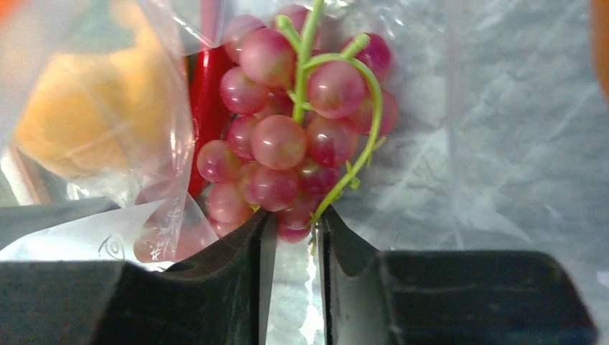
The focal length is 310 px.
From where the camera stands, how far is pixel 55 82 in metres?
0.133

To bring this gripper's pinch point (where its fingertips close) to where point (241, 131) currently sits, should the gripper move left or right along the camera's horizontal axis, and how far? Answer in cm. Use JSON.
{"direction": "left", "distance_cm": 2.1}

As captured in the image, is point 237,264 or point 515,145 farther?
point 515,145

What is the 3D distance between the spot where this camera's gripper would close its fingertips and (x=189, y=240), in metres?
0.062

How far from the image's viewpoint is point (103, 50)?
5.53 inches

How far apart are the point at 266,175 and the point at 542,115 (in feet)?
0.308

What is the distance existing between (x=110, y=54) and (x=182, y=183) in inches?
2.61

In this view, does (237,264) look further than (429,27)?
No

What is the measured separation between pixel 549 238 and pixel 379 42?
9.3 cm

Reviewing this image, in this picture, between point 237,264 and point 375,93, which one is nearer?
point 237,264

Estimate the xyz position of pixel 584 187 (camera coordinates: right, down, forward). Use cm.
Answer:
(8.9, 0.5, 10.0)

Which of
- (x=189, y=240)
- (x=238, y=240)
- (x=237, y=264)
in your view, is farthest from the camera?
(x=189, y=240)

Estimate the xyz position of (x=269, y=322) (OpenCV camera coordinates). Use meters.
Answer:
(-0.029, 0.108, 0.222)

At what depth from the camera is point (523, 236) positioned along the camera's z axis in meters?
0.115

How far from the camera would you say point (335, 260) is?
0.080 m

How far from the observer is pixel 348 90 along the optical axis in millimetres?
99

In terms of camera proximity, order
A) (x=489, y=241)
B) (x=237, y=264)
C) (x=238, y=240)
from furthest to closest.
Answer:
(x=489, y=241) → (x=238, y=240) → (x=237, y=264)

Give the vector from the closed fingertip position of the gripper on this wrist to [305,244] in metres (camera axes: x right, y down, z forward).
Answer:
(0.003, 0.022, 0.024)

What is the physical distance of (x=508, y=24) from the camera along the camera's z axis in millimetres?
93

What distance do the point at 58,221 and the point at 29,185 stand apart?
0.190m

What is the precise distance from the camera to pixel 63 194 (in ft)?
0.947

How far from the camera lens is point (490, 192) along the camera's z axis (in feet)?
0.376

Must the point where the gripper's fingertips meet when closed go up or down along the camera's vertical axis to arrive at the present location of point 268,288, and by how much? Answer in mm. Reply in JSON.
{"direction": "down", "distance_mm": 27}

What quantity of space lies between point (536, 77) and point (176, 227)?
165 millimetres

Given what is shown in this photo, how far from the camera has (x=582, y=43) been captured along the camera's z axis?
3.43 inches

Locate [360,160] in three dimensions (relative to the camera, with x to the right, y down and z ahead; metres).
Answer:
(0.020, -0.004, 0.125)

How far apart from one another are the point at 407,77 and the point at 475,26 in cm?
2.6
